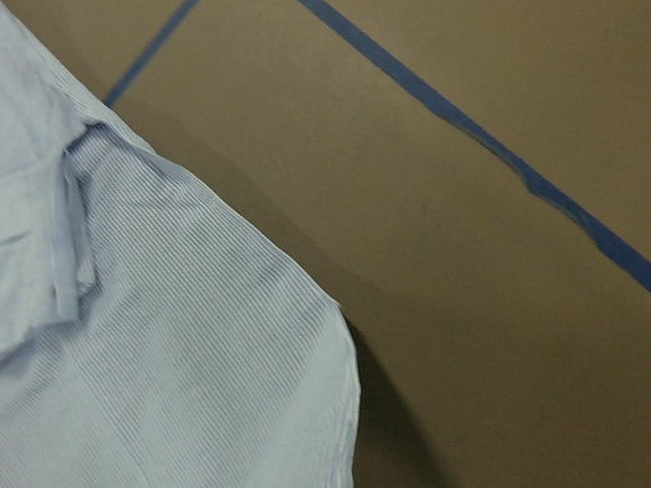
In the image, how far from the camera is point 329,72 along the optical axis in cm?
34.1

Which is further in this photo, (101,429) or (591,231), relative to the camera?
(101,429)

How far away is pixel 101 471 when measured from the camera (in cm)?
33.6

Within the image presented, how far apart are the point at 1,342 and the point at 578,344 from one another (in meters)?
0.358

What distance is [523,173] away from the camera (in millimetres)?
289

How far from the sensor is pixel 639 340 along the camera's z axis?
25.5 cm

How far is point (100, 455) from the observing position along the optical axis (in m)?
0.339

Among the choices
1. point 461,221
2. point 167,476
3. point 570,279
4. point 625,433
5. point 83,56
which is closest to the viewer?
point 625,433

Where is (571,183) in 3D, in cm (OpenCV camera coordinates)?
(11.8, -2.9, 28.0)

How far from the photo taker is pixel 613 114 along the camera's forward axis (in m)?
0.280

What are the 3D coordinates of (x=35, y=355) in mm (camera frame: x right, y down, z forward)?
(-194, 74, 372)

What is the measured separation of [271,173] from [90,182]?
0.138 metres

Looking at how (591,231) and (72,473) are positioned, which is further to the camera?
(72,473)

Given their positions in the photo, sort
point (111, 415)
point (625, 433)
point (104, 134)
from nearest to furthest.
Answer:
point (625, 433), point (111, 415), point (104, 134)

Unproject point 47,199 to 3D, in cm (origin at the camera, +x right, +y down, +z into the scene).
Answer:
(-19.4, -3.1, 39.2)

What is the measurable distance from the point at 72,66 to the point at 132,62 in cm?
5.9

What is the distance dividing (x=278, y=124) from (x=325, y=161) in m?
0.041

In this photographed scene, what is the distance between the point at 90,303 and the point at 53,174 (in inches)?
3.98

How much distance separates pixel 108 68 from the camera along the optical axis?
40.9 centimetres

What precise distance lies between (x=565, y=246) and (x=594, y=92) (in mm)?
78

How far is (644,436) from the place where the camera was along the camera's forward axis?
9.67 inches

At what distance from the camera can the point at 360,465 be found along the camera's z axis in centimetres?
28.5

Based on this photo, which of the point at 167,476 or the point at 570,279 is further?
the point at 167,476
